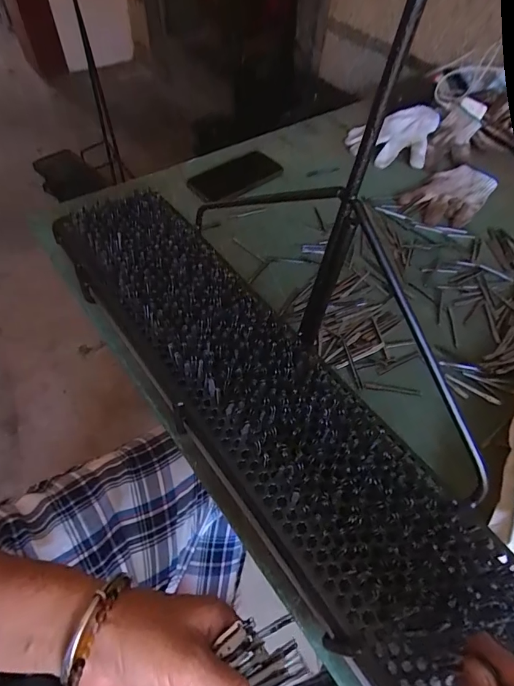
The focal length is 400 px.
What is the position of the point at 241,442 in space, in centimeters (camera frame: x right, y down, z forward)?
(-1.3, 8.5, 33.9)

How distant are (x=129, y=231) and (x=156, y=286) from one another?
100 millimetres

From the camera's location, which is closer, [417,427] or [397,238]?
[417,427]

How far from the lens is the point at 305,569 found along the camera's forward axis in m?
0.288

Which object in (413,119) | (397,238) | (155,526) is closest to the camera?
(155,526)

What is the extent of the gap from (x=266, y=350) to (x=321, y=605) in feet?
0.683

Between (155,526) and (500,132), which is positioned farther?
(500,132)

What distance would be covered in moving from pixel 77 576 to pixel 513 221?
771mm

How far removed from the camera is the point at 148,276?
425mm

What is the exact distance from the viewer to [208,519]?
479mm

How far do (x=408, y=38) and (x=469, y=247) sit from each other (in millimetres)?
477

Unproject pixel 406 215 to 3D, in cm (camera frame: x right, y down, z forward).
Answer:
(25.1, -21.4, 66.4)

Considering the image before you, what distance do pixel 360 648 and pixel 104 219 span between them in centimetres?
49.0

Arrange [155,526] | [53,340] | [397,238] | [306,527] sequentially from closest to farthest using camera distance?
[306,527] → [155,526] → [397,238] → [53,340]

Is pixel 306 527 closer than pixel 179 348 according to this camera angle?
Yes

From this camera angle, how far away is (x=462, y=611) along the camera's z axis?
10.58 inches

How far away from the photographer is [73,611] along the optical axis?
0.754 feet

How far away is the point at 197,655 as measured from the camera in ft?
0.719

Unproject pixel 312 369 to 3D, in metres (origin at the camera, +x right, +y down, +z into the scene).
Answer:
(0.052, 0.025, 0.373)

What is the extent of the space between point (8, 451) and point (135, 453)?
74.3 cm

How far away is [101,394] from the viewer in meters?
1.128

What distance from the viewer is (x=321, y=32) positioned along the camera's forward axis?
1.247 meters

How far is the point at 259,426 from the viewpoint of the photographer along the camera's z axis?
1.110 feet
